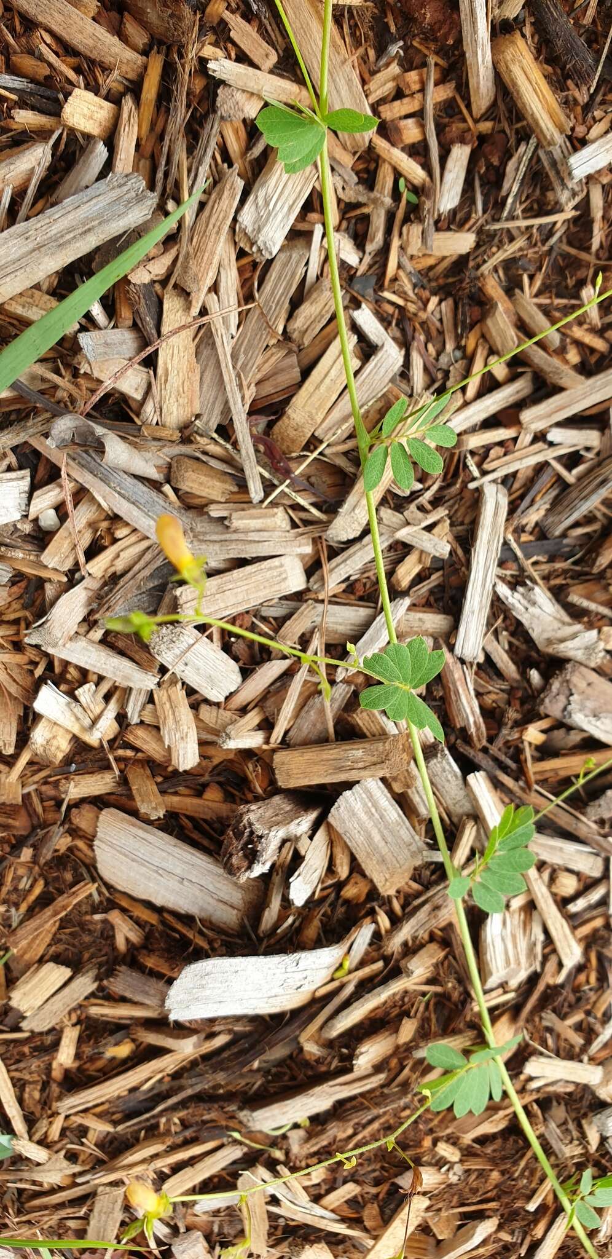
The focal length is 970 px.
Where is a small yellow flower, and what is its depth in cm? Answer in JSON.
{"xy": [179, 551], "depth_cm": 13.3}
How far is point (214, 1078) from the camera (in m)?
0.23
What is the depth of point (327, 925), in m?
0.23
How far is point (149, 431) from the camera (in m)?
0.21
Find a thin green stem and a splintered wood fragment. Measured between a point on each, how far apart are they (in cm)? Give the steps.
Thin green stem: pixel (314, 1166), depth ≈ 21.6 cm
Splintered wood fragment: pixel (235, 402), depth ≈ 21.0 cm
Offset in the image plane ≈ 16.9 cm
Depth offset = 21.6 - 21.0 = 0.6 cm
Total distance = sqrt(offset in the image plane^2 + depth offset^2) = sqrt(16.9^2 + 0.6^2) = 16.9 cm
